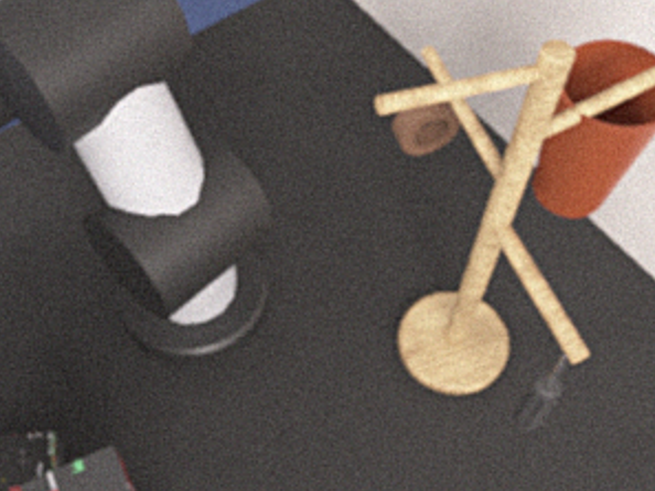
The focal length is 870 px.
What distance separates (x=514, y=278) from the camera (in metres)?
0.871

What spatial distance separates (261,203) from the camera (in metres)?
0.714

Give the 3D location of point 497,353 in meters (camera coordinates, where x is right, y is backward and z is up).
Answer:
(0.158, -0.811, -0.102)

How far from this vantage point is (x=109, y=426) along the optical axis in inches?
30.46

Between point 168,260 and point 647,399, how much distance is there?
45.9 cm

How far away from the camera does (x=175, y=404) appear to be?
787mm

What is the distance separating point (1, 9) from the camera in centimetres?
57.5

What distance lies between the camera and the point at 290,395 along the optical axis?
79.6 cm

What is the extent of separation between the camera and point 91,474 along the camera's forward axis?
1.915ft

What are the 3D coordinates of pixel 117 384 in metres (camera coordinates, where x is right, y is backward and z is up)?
(-0.196, -0.796, -0.130)

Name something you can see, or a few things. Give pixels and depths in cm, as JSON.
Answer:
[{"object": "screwdriver", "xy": [539, 399], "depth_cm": 65.2}]

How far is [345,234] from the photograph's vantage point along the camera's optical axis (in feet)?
2.931
